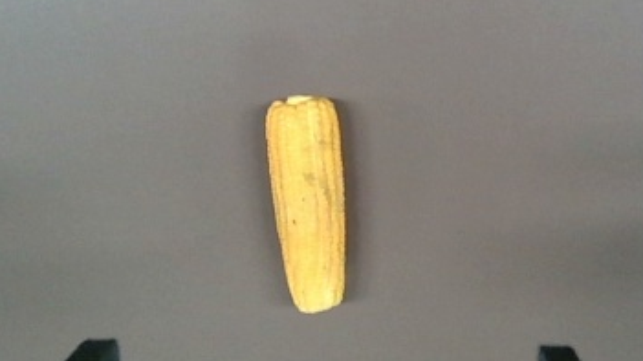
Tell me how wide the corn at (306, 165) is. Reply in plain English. Somewhere near 0.047m.
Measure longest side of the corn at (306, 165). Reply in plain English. Roughly 0.154m at its longest.
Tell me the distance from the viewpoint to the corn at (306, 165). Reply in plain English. I'd say 0.483m.
